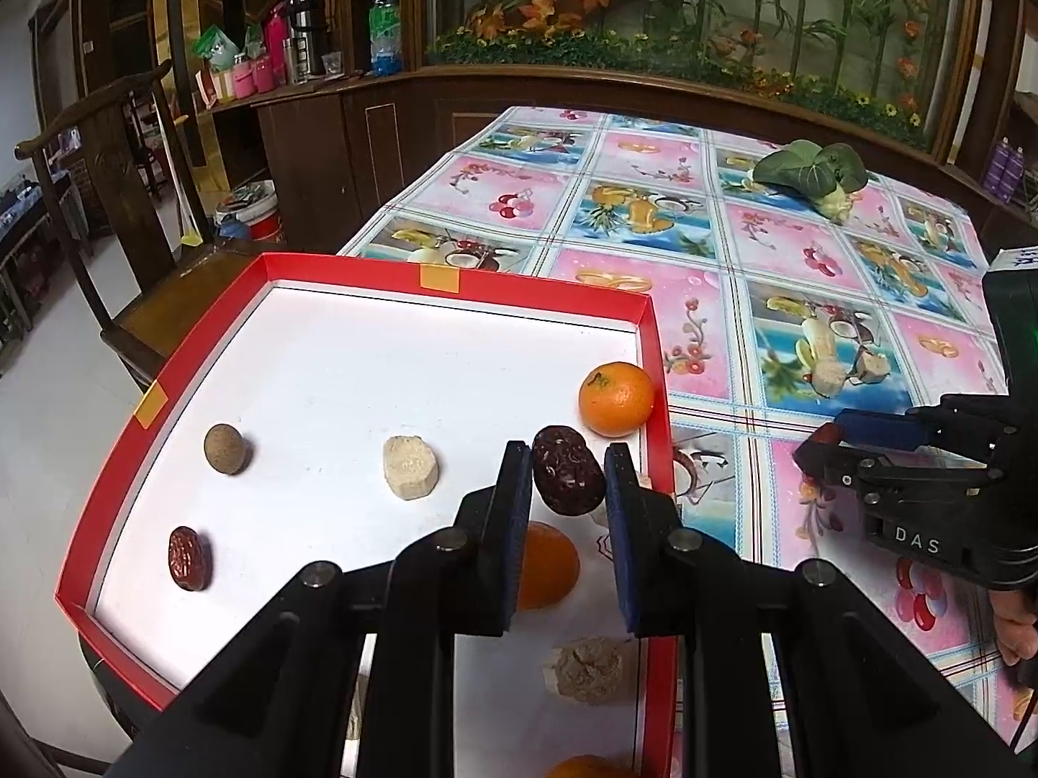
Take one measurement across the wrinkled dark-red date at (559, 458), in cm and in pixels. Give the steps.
Real span ≈ 2.8 cm
Edge pixels: (544, 428), (587, 514)
Apparent span = sqrt((587 - 544)^2 + (514 - 428)^2) = 96 px
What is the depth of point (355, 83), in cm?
111.2
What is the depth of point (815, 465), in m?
0.19
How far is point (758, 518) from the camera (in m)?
0.18
